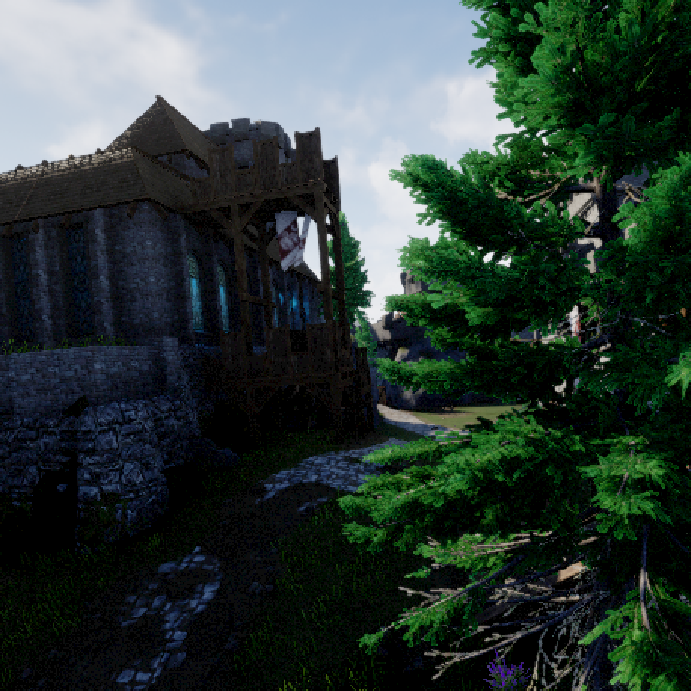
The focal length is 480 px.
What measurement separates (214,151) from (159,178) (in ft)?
10.5

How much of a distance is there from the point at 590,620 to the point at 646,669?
2.76 m

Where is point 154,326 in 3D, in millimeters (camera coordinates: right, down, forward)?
(-8005, -739, 20116)

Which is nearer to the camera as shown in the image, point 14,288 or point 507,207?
point 507,207

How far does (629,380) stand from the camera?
3.25 m

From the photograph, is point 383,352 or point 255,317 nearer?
point 255,317

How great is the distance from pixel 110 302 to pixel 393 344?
45.3m

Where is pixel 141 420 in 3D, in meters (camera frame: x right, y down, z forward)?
(-6.63, 2.45, 15.40)

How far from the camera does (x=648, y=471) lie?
8.88 feet

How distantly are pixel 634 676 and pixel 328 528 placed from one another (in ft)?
33.7

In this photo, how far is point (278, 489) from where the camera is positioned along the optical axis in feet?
49.5

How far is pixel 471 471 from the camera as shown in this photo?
10.5 feet

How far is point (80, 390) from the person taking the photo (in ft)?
50.7

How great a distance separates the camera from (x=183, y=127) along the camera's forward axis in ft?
108

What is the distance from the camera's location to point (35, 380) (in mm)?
15804

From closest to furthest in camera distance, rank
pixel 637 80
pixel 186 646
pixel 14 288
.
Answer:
pixel 637 80
pixel 186 646
pixel 14 288

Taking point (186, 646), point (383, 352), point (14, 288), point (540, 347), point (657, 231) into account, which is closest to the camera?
point (657, 231)

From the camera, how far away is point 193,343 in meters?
22.0

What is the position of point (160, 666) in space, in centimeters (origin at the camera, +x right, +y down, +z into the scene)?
(-372, 645, 932)

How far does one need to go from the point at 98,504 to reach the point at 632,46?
1568 centimetres

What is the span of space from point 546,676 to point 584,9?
9.39 m

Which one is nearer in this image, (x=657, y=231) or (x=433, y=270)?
(x=657, y=231)

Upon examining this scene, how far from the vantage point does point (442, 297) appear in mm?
4444
